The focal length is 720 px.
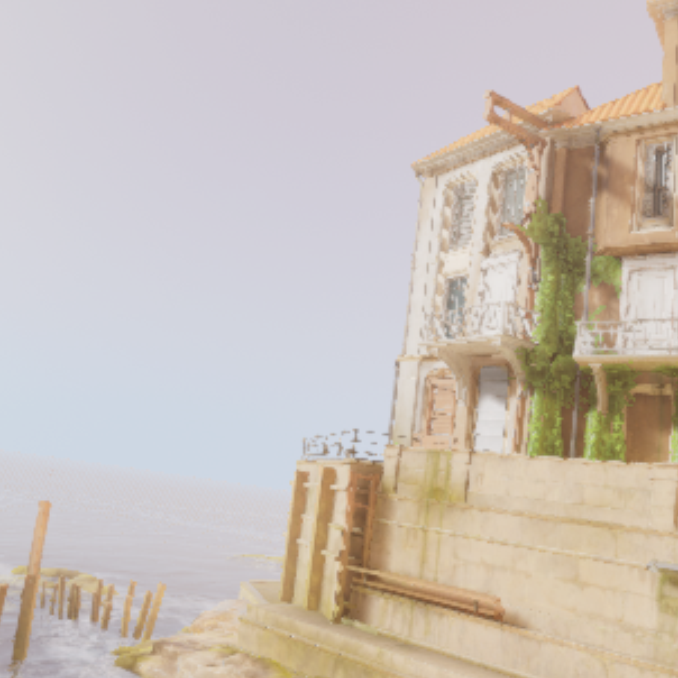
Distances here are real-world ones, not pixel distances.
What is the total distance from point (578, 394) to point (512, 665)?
9312 millimetres

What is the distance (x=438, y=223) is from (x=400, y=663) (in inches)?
708

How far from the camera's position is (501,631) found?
19.6 m

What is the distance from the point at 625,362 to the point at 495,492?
19.1ft

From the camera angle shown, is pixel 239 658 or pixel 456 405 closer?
pixel 239 658

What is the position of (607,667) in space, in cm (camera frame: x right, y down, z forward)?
(603, 773, 1794)

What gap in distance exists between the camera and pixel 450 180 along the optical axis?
1230 inches

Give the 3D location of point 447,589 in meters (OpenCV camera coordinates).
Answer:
(2.82, 6.93, 20.36)

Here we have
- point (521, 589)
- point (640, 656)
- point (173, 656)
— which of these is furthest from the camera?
point (173, 656)

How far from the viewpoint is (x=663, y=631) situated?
17.7 meters

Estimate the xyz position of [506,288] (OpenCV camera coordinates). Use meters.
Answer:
(5.71, -1.71, 27.97)

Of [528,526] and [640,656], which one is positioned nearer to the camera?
[640,656]

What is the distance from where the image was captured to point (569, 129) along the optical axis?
27.4 m

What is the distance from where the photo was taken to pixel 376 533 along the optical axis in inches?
903

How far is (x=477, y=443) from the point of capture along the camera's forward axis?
27372 millimetres

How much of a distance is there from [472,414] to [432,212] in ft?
29.0

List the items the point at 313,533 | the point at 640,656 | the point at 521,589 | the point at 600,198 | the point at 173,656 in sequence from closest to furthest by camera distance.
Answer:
the point at 640,656, the point at 521,589, the point at 173,656, the point at 313,533, the point at 600,198

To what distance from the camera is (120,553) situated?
59.2 m

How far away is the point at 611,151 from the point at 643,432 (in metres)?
9.29

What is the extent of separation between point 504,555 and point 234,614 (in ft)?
37.3

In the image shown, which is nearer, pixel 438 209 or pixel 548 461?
pixel 548 461

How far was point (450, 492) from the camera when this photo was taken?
2177cm

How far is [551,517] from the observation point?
1982cm
